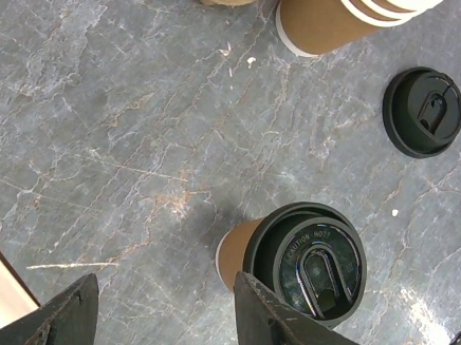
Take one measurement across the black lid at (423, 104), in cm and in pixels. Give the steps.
Physical span ~ 8.6 cm
Opposite edges: (423, 68), (423, 157)
Span in the image = 157 - 68 = 89 px
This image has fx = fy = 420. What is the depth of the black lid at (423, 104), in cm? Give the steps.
Depth = focal length * physical span / span in the image = 420 * 8.6 / 89 = 40.6 cm
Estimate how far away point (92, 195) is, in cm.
32.5
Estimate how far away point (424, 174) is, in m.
0.41
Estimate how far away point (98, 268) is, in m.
0.33
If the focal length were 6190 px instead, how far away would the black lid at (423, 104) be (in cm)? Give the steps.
Depth = focal length * physical span / span in the image = 6190 * 8.6 / 89 = 598.1 cm
